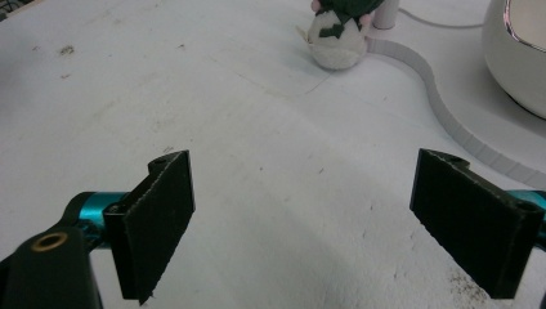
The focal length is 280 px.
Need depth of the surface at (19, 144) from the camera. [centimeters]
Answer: Looks like 26.0 centimetres.
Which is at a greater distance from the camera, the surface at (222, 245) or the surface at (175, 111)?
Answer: I'd go with the surface at (175, 111).
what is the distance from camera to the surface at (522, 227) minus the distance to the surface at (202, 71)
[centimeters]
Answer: Around -21.9 centimetres, I think.
